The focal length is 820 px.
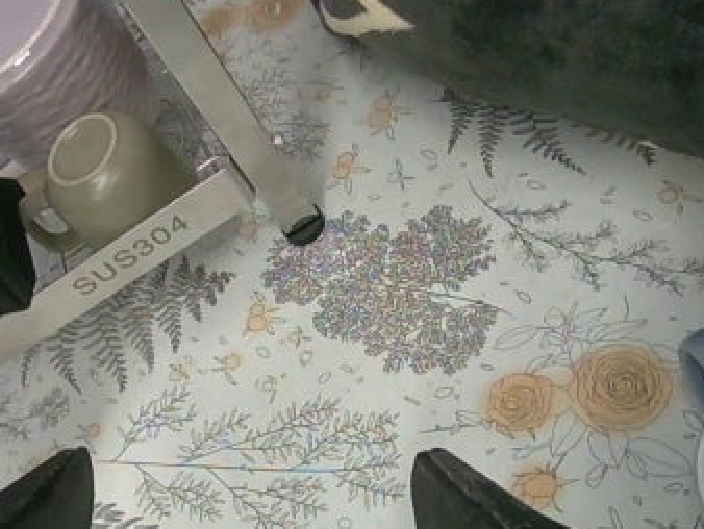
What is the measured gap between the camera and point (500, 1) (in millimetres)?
295

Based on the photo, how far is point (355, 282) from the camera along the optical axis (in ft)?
1.372

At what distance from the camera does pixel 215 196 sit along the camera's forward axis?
383 mm

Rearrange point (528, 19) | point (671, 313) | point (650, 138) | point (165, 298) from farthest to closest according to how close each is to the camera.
point (165, 298) > point (671, 313) > point (650, 138) > point (528, 19)

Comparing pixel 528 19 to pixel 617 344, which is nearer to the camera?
pixel 528 19

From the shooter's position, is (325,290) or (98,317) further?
(98,317)

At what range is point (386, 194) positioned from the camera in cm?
43.9

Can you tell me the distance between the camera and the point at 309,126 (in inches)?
18.88

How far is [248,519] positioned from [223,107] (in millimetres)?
189

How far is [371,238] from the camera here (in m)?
0.428

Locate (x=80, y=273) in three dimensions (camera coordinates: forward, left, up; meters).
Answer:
(0.383, 0.131, -0.004)

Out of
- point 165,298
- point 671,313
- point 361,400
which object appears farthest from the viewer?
point 165,298

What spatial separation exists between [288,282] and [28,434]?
0.173 meters

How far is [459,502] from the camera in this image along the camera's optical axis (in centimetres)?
11.7

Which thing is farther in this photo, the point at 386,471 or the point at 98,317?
the point at 98,317

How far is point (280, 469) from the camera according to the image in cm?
38.1

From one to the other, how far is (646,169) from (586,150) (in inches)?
1.17

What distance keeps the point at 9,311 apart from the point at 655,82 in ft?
0.868

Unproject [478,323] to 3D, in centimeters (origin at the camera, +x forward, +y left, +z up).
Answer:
(38.6, -5.7, -2.8)

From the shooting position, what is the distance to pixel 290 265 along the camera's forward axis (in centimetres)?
43.7

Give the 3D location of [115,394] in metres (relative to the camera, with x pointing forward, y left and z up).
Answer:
(0.434, 0.130, -0.071)

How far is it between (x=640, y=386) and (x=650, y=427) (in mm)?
18

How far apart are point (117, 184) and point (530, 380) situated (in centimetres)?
20.4
